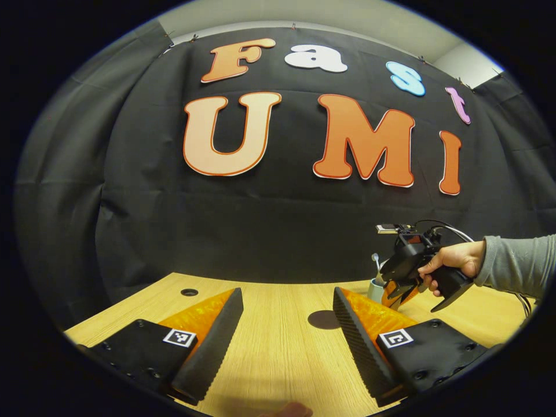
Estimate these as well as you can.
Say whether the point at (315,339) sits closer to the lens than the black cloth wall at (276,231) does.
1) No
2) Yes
2
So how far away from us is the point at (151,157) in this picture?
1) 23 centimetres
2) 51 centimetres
2
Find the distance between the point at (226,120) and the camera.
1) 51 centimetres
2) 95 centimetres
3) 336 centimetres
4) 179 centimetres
1
